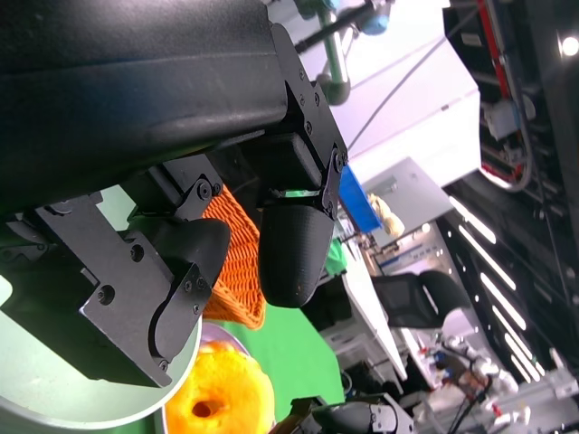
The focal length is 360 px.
Question: Has the point at (445, 88) got more than 4 m of space between it and the camera? Return a boolean.
Answer: false

Question: How far is the point at (496, 181) to the point at (439, 107) in m?
Answer: 2.73 m

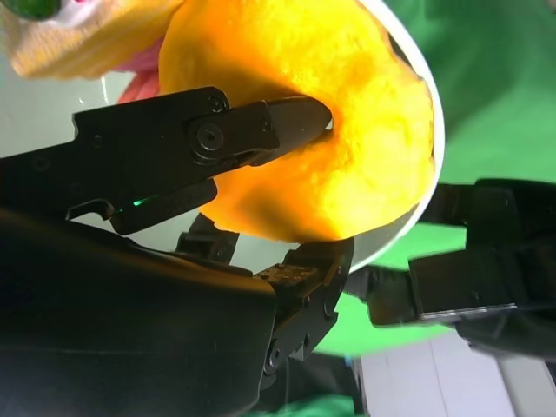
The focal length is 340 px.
Question: Has the point at (190, 344) got more than 0.08 m of space between it and the camera? Return a boolean.
Answer: false

Question: How far is the point at (426, 393) to the point at (523, 152) in m?
Answer: 2.32 m

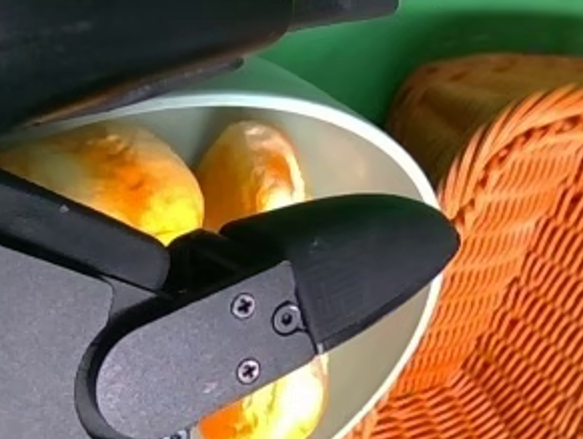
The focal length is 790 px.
Question: Has the point at (555, 213) got more than 0.16 m of space between it and the camera? Return a boolean.
Answer: true

Question: How far is the point at (25, 27) to the point at (553, 339) in m?
Answer: 0.37 m

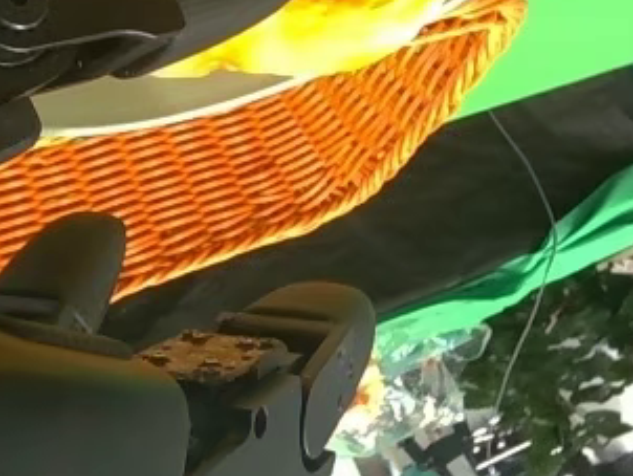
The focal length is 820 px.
Question: Has the point at (587, 372) got more than 2 m of space between it and the camera? Return a boolean.
Answer: true

Question: How far is the point at (569, 185) to the point at (393, 231) in m?
Answer: 0.23 m

